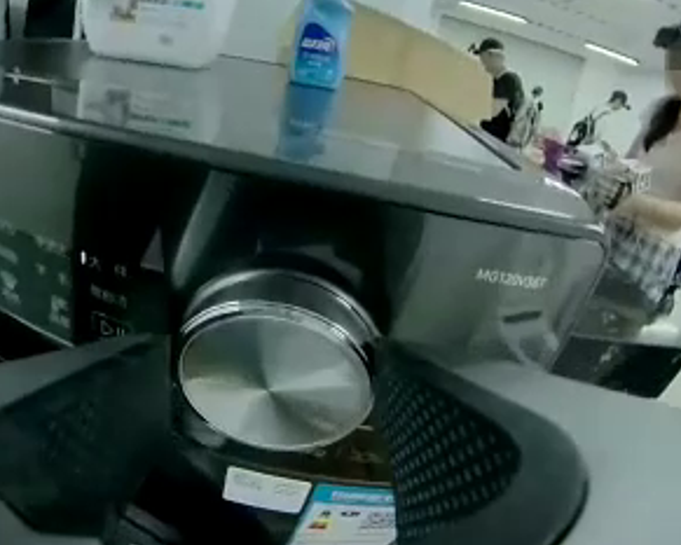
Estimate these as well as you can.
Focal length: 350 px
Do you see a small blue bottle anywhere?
Yes
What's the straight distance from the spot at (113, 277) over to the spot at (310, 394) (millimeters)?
Roughly 76 mm in a straight line.
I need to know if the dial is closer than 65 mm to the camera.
No
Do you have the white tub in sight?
Yes
